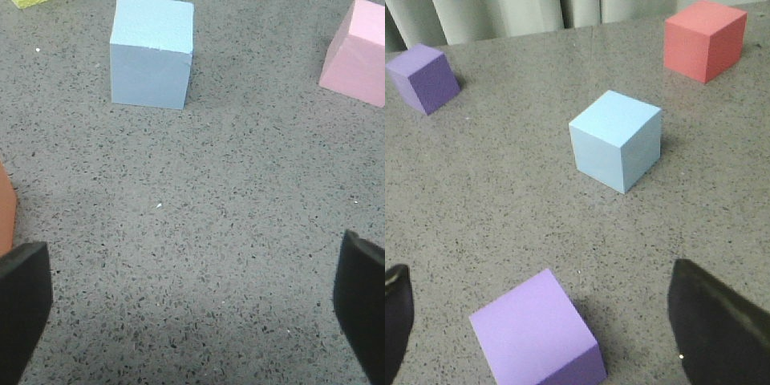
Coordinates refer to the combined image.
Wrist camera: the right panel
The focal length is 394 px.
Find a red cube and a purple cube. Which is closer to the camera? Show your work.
Red cube: at (702, 40), depth ≈ 42.5 cm
Purple cube: at (538, 338), depth ≈ 23.7 cm
Compare the depths: 23.7 < 42.5
Closer: purple cube
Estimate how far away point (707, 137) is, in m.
0.401
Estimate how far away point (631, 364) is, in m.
0.274
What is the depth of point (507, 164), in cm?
43.5
